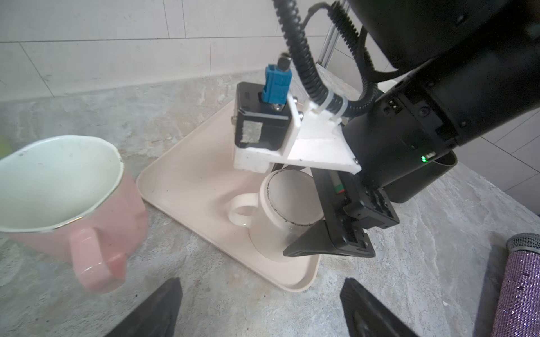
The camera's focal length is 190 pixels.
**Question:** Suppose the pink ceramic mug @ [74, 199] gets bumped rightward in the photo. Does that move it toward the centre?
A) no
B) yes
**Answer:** B

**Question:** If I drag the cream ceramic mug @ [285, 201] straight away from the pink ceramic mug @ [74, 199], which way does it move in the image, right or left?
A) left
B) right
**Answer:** B

